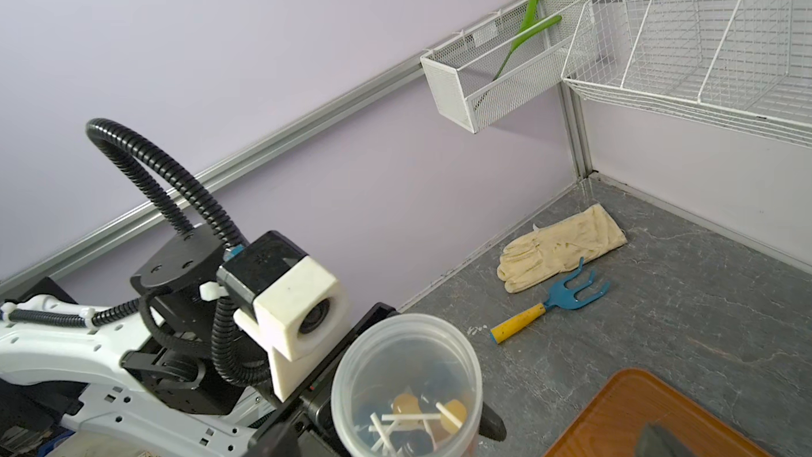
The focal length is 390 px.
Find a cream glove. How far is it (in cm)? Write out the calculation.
Position in the image: (539, 255)
Edges: (497, 272), (615, 223)
Apparent size = sqrt((615 - 497)^2 + (272 - 223)^2) = 128 px
Real size: about 24.6 cm
Depth = focal length * real size / apparent size = 390 * 24.6 / 128 = 75.0 cm
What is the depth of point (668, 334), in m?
0.57
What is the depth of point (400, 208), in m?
0.77
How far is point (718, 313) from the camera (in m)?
0.56
